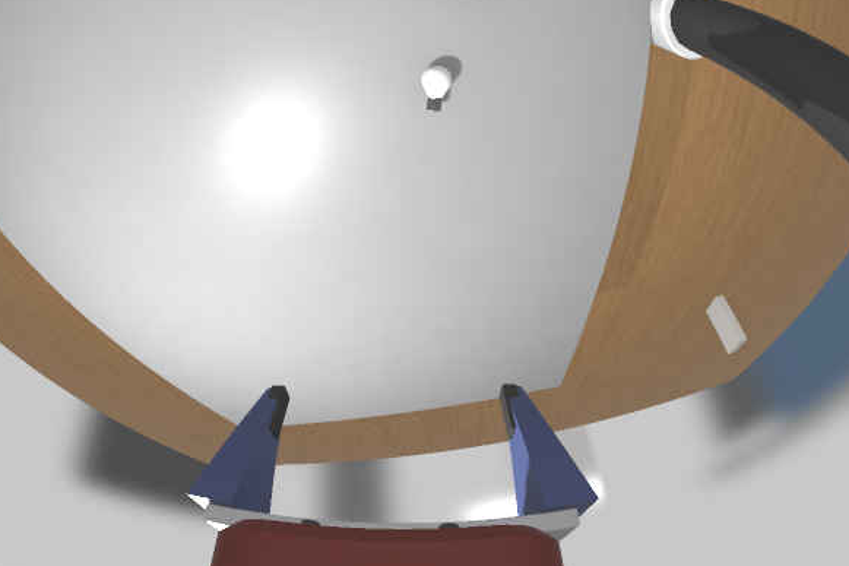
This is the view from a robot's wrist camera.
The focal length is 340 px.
Operator: Does the direction the gripper faces take it within 2 in of the bulb?
Robot: No.
Operator: How much space is there between your fingertips and the surface at (642, 97)?
Robot: About 15.7 in.
Operator: What forward advance puts the fingertips level with the bulb?
Robot: About 9.3 in.
Operator: How far are the tips of the gripper jaws from the surface at (395, 75)?
Robot: About 11.2 in.
Operator: how far is the surface at (389, 57) away from the gripper tips
Robot: About 11.3 in.
